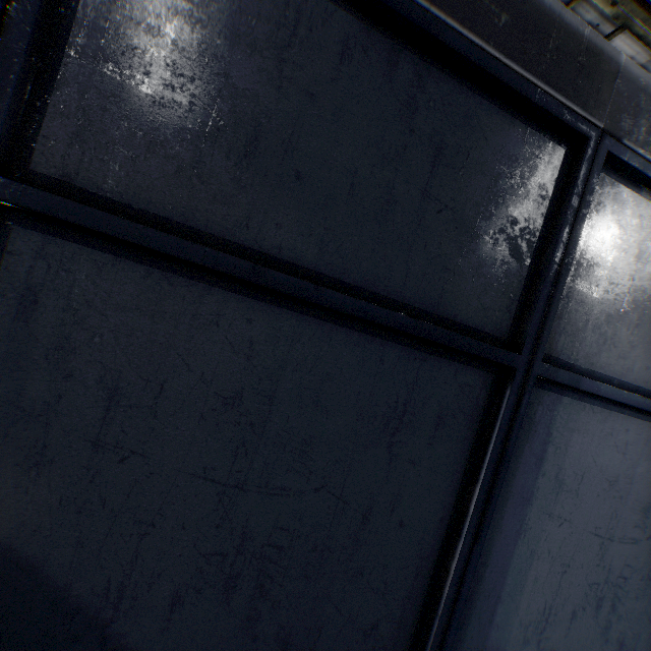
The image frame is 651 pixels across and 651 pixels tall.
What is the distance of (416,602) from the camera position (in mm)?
1428

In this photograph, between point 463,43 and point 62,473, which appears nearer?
point 62,473

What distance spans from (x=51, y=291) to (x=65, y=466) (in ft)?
1.77

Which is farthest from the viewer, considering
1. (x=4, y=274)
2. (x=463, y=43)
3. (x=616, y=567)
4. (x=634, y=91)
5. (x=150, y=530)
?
(x=616, y=567)

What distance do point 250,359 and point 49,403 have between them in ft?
1.98

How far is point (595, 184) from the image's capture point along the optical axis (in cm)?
142

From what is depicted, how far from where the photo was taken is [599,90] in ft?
4.54

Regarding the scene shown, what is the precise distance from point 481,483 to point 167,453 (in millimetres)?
1266

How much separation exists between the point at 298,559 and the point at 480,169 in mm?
1704

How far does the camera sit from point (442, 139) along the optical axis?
4.14 feet

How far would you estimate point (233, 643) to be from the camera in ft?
3.98

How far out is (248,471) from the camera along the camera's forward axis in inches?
46.0

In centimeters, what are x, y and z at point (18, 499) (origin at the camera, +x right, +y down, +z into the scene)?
(-93, 53, 98)

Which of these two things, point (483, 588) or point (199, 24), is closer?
point (199, 24)

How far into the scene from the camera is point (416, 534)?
1395 mm

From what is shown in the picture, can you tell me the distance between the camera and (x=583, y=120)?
1.37 m

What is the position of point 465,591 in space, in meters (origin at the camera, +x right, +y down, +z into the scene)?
(0.61, 1.17, 1.43)

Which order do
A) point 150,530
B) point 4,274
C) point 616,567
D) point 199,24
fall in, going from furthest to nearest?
point 616,567, point 150,530, point 199,24, point 4,274

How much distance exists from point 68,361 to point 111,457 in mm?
330

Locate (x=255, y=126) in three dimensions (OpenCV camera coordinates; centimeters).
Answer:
(-23, -66, 107)

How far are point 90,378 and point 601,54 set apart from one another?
91.5 inches

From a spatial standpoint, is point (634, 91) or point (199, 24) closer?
point (199, 24)

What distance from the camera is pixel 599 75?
4.51 feet
